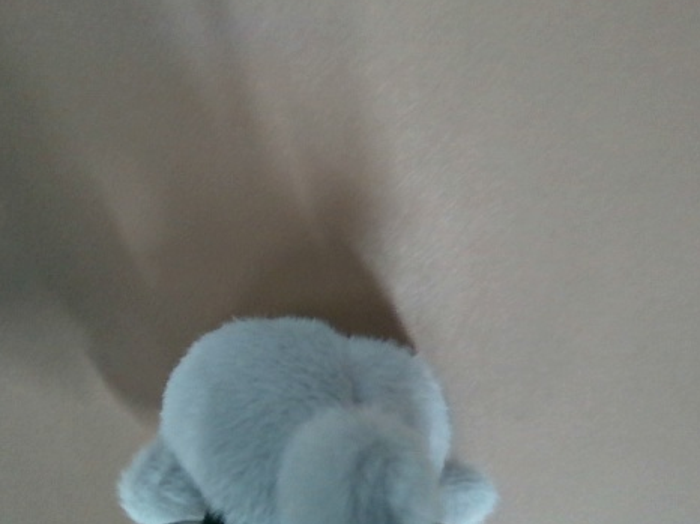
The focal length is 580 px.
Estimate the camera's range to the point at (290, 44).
Roughly 0.132 m.
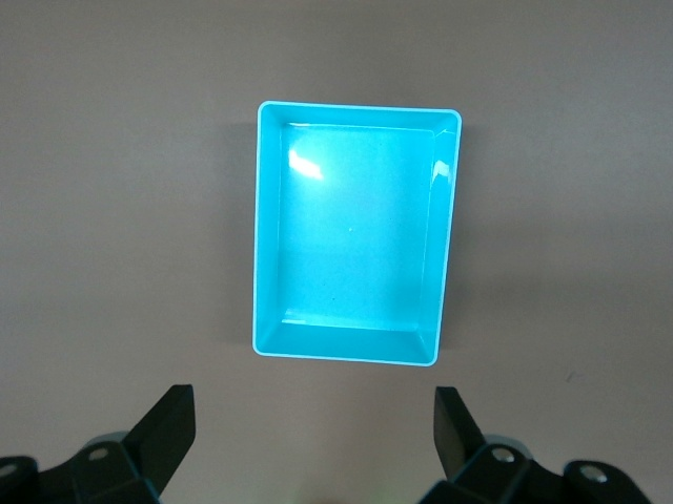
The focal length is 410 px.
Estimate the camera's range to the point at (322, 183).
Roughly 0.592 m.
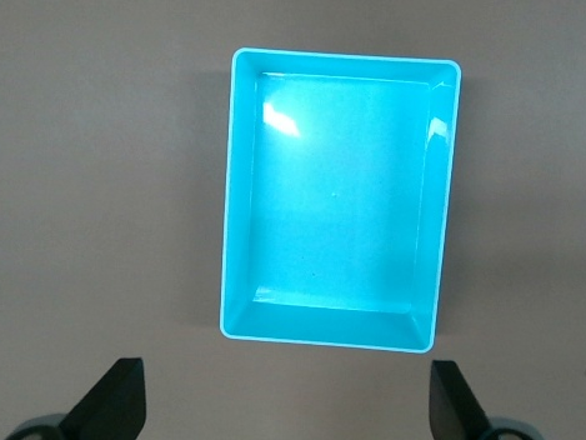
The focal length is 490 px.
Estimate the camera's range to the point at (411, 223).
Roughly 0.618 m.
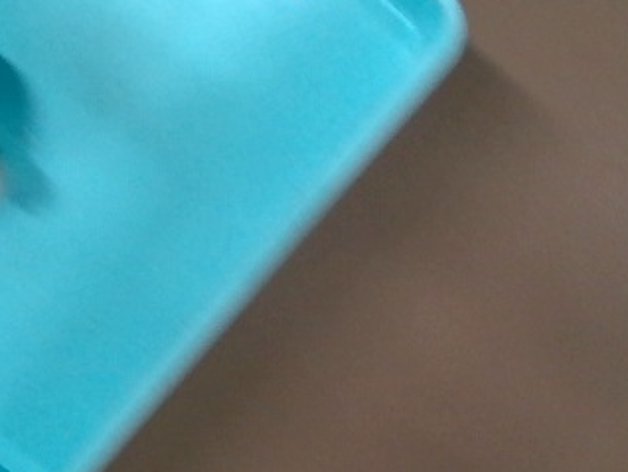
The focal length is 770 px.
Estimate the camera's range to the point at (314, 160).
Roughly 0.333 m.
